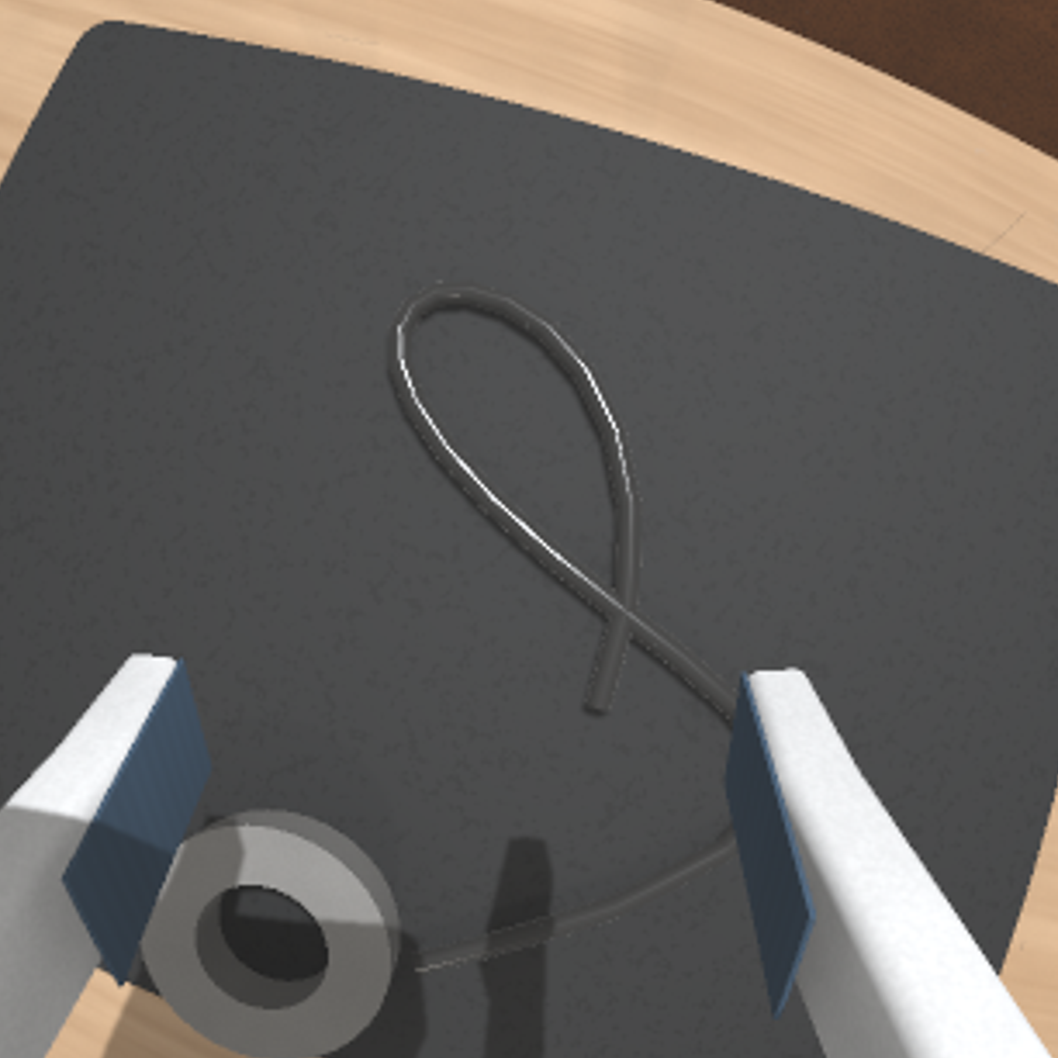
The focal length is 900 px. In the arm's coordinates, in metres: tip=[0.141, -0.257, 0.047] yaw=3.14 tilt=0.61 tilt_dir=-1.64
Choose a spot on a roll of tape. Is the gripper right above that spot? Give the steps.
Roll of tape: pixel (254, 997)
Spot straight below the gripper: (482, 678)
Gap right in the picture ≈ -0.055 m
Gap up in the picture ≈ -0.081 m
Picture right, in the arm's axes = (cos(yaw), sin(yaw)) = (cos(3.14), sin(3.14)) = (-1.000, 0.002)
Picture up, in the arm's axes = (-sin(yaw), cos(yaw)) = (-0.002, -1.000)
Move = gap right · picture right + gap up · picture up = -0.055 · (-1.000, 0.002) + (-0.081) · (-0.002, -1.000) = (0.055, 0.081) m
Goal = tip + move = (0.141, -0.257) + (0.055, 0.081) = (0.196, -0.176) m
Distance to move = √(0.055² + 0.081²) = 0.098 m
Lined up (within 0.02 m)? 0.098 ≥ 0.02, so no
